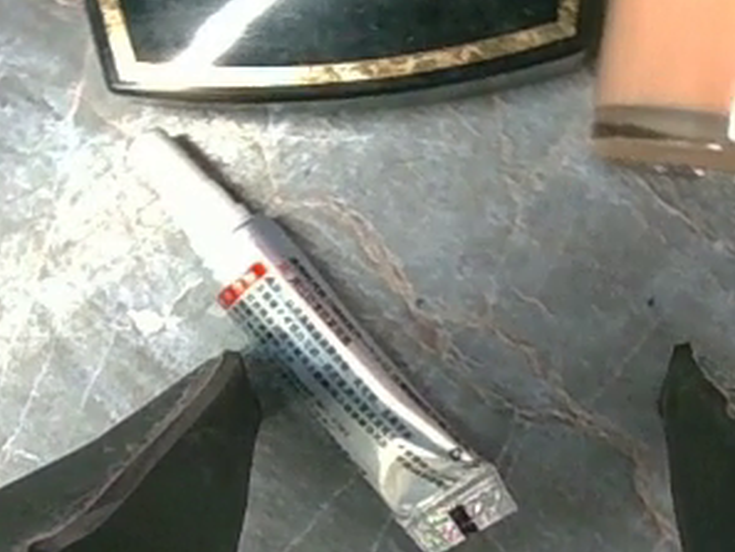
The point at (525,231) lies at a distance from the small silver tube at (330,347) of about 3 cm.
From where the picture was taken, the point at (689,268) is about 15 cm away.
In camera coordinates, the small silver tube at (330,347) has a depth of 15 cm.
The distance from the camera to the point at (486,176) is 15 cm.
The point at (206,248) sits 15 cm from the camera.
